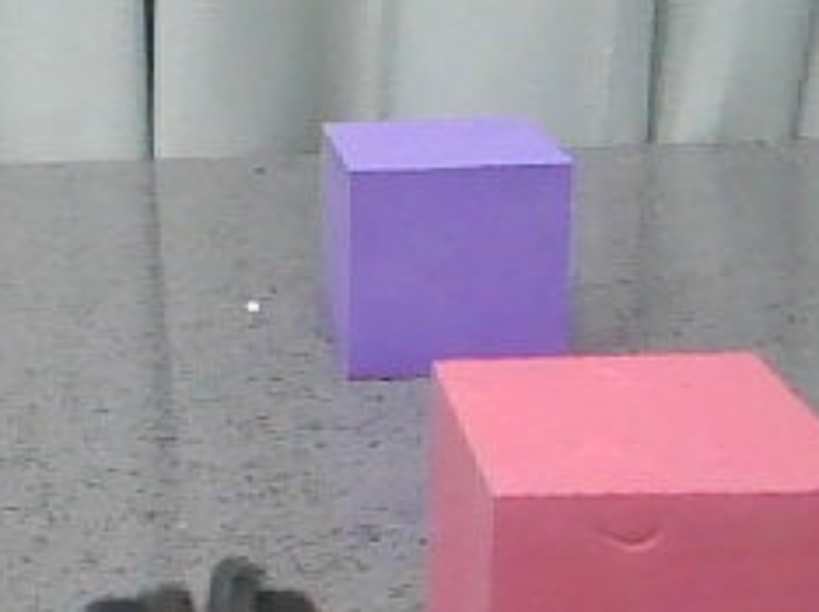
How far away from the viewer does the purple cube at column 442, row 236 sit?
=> around 457 mm
